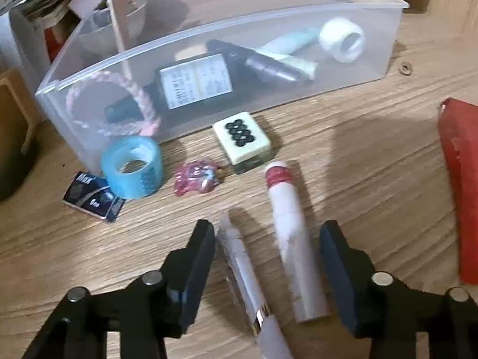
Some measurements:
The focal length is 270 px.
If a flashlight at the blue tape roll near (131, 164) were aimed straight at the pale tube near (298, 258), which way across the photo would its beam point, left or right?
right
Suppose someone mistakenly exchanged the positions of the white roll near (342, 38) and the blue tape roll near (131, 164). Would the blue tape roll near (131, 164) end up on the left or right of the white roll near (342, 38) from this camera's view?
right
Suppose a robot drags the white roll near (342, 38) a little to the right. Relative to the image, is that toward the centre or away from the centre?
away from the centre
